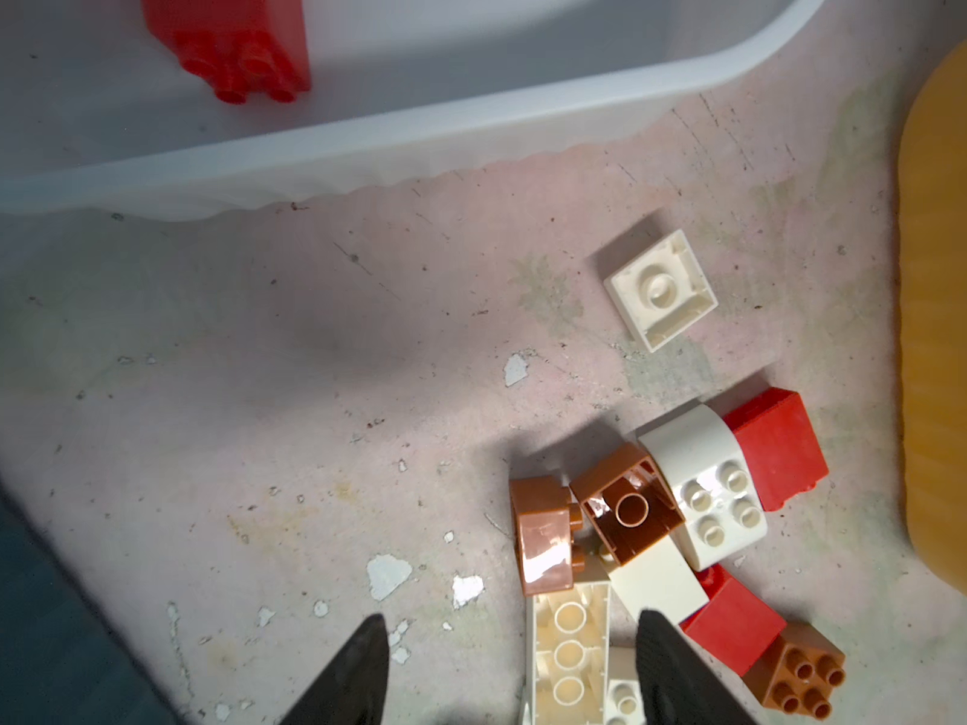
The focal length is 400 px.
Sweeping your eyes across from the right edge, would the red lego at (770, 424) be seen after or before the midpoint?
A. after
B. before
B.
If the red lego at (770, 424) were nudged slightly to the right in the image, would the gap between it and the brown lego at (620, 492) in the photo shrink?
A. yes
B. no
B.
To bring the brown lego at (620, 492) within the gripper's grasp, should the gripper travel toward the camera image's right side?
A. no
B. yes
B.
